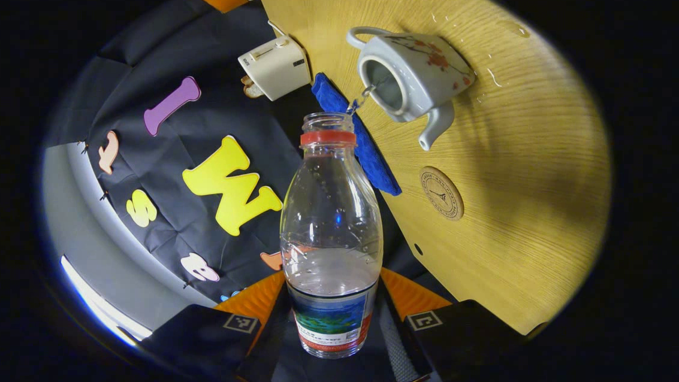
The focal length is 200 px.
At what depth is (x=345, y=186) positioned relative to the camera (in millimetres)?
92

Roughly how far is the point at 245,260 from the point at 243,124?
0.644 meters

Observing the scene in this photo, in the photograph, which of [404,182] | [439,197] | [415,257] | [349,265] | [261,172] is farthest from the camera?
[415,257]

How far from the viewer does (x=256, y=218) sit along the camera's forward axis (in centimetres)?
65.6

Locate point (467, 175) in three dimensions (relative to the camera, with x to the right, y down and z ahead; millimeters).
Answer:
(178, -24, 221)

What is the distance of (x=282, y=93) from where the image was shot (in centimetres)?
46.0

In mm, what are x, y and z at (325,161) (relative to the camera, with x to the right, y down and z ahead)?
(-7, -17, 94)

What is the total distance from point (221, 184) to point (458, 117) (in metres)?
0.713

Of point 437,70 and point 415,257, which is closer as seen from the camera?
point 437,70

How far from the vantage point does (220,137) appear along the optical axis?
1.775ft

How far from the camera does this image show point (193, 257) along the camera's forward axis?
709 millimetres

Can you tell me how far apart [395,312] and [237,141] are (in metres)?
0.667

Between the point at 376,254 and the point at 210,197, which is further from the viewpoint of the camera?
the point at 210,197

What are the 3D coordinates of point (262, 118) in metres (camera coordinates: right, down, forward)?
(-0.253, -0.272, 0.550)

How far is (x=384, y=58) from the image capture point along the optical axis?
9.7 centimetres

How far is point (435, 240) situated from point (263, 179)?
1.917 feet

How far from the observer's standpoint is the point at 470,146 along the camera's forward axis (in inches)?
7.20

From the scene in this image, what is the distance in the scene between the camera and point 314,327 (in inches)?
3.43

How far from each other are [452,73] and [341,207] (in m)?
0.137

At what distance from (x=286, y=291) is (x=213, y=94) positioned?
2.316ft

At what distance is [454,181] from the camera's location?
25.7cm

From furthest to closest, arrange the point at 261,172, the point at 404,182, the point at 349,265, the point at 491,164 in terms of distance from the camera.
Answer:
the point at 261,172, the point at 404,182, the point at 491,164, the point at 349,265
